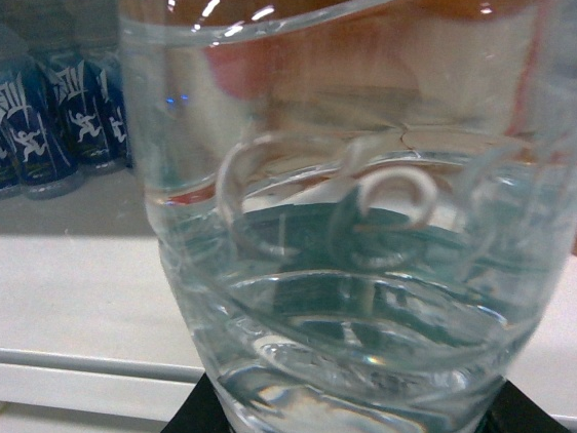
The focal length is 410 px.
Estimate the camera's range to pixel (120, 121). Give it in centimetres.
Around 45.5 centimetres
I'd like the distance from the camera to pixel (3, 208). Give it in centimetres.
Around 45.8 centimetres
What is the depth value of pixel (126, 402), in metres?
Around 0.253 metres
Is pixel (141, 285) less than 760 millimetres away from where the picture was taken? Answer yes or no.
Yes
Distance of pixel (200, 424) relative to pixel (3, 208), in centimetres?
Around 49.6 centimetres
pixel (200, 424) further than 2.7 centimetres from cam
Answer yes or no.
Yes
